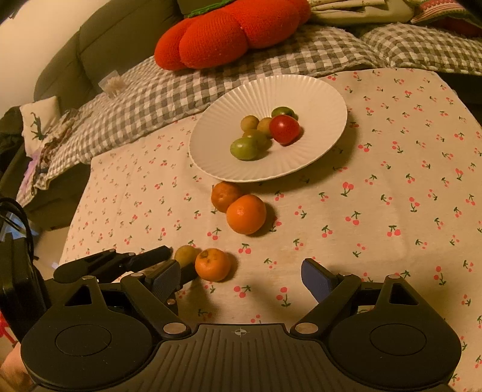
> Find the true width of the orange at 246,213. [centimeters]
4.2 centimeters
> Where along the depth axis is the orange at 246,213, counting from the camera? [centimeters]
21.7 centimeters
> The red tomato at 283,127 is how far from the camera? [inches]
10.2 inches
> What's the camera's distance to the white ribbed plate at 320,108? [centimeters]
26.5 centimeters
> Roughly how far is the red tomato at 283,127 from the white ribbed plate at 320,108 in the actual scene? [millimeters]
64 millimeters
